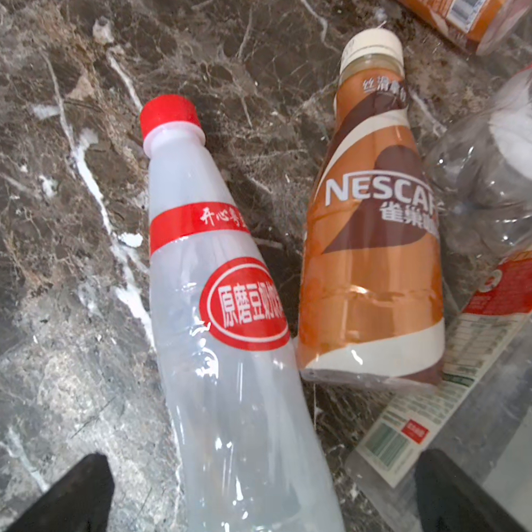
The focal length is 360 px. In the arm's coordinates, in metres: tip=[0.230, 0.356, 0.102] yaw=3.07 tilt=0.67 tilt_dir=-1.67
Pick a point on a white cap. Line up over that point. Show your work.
White cap: at (376, 42)
Spot straight below the gripper: (257, 434)
Offset right in the image ≈ 0.060 m
Offset up in the image ≈ 0.170 m
Image right, in the arm's axes = (cos(yaw), sin(yaw)) = (cos(3.07), sin(3.07)) = (-0.997, 0.072)
Image up, in the arm's axes = (-sin(yaw), cos(yaw)) = (-0.072, -0.997)
Move = offset right * image right + offset up * image up = 0.060 * (-0.997, 0.072) + 0.170 * (-0.072, -0.997) = (-0.072, -0.165) m
Goal = tip + move = (0.230, 0.356) + (-0.072, -0.165) = (0.158, 0.191) m
Distance to move = sqrt((-0.072)^2 + (-0.165)^2) = 0.180 m
Already lined up (within 0.02 m)? 0.180 >= 0.02, so no
